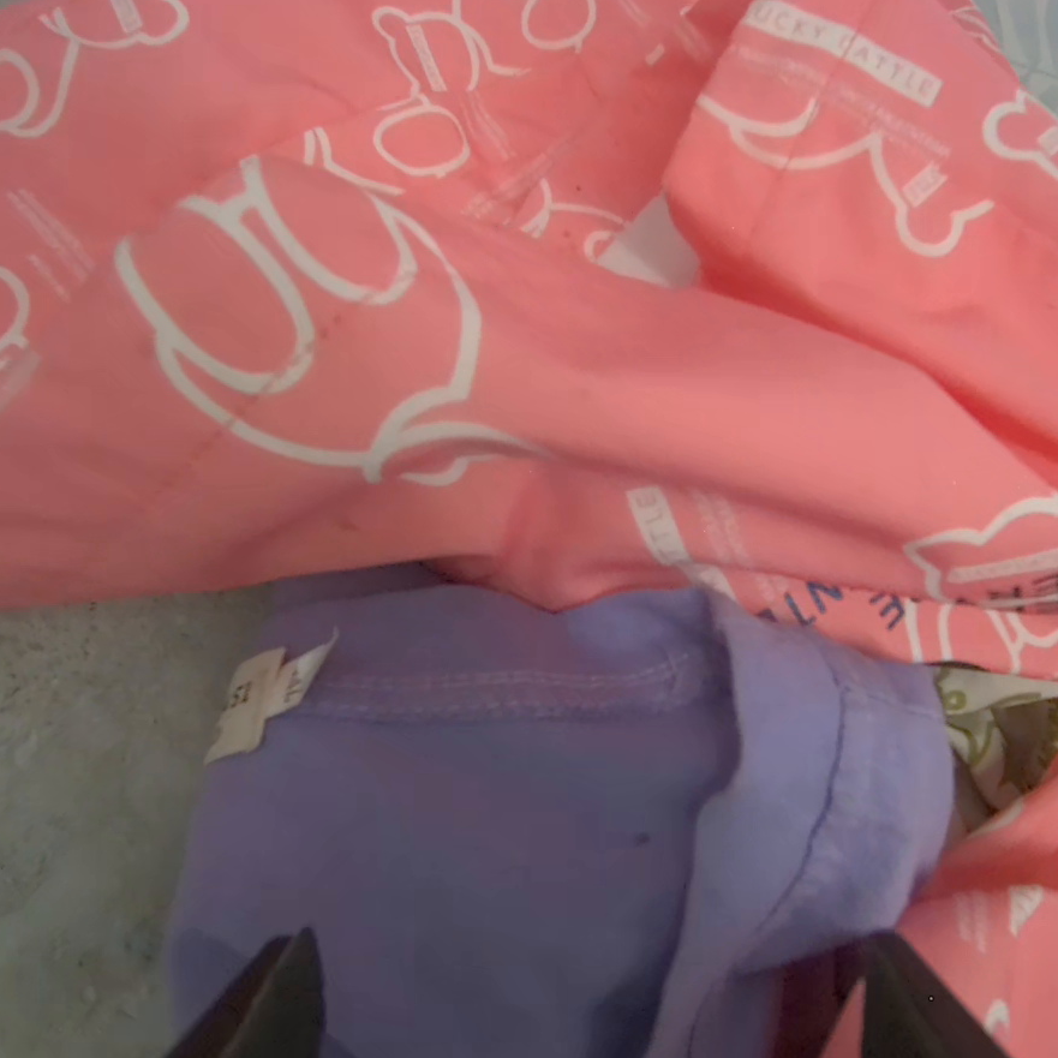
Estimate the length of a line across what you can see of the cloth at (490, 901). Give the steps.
True size ≈ 11.1 cm
Edge pixels: (176, 897), (902, 908)
Size in pixels = √((902 - 176)² + (908 - 897)²) = 726 px
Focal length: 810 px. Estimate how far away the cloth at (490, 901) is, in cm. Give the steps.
Depth = focal length · true size / size in pixels = 810 · 11.1 / 726 = 12.4 cm
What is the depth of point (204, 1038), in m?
0.075
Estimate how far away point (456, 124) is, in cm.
20.7
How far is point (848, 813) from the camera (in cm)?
12.3
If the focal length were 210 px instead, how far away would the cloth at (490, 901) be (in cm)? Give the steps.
Depth = focal length · true size / size in pixels = 210 · 11.1 / 726 = 3.2 cm
